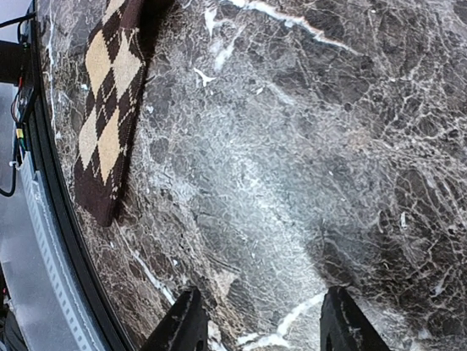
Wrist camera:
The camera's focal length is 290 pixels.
Could you tell me how far to the left or right the brown argyle sock is from the fingers, in centimeters?
11.0 cm to the left or so.
What's the range from the camera to the brown argyle sock, in centimeters?
I'd estimate 17.6 cm.
